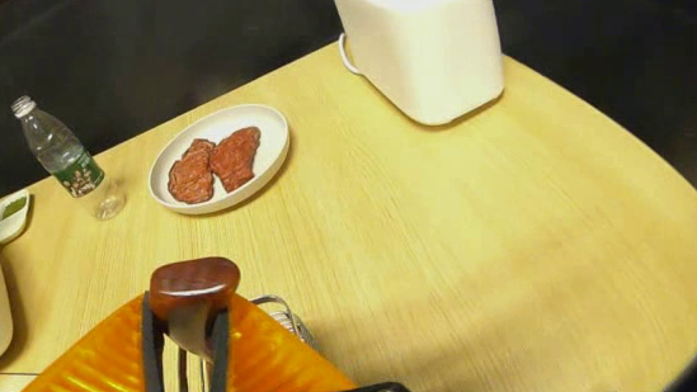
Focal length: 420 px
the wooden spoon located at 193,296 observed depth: 114 millimetres
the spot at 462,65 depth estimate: 373 millimetres
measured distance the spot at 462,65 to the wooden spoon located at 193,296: 350 millimetres
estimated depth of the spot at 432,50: 353 millimetres
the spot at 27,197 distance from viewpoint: 585 millimetres
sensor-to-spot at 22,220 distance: 535 millimetres
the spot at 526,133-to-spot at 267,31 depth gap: 243 millimetres
